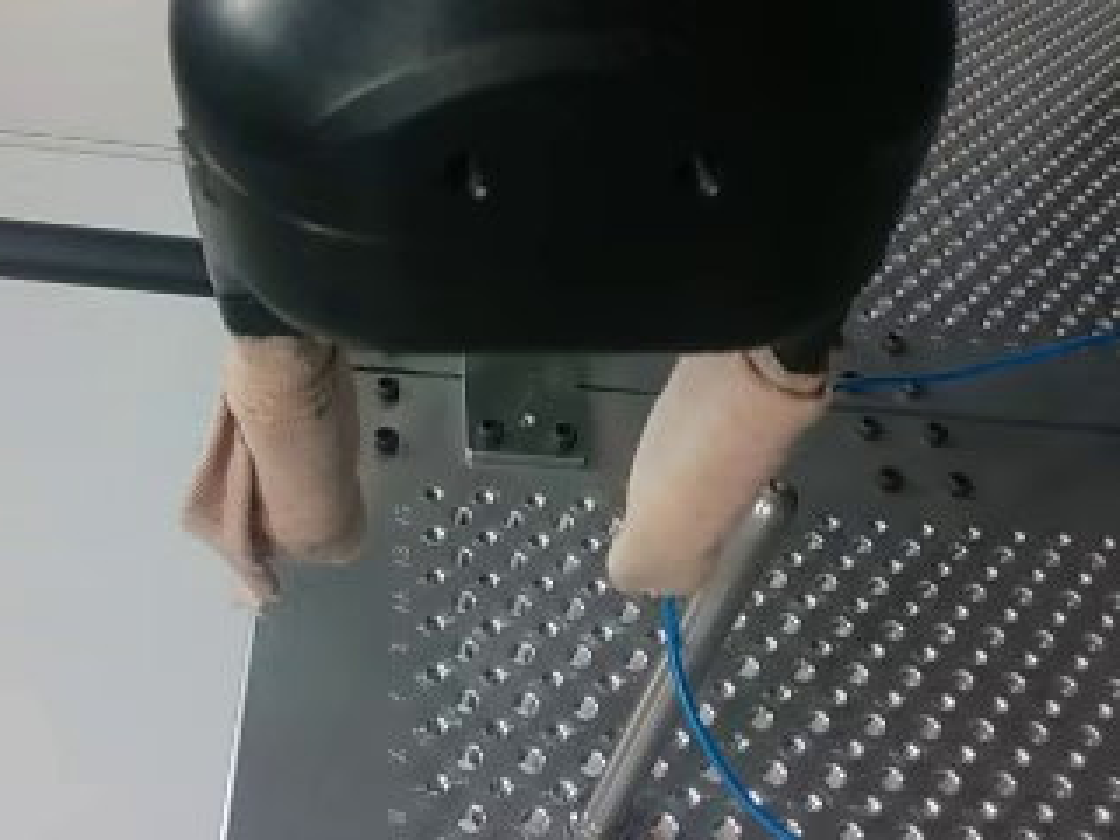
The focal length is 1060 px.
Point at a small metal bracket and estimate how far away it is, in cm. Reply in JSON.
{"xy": [526, 407], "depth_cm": 44.9}
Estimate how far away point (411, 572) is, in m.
0.39
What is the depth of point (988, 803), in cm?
35.4
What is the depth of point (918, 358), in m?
0.51
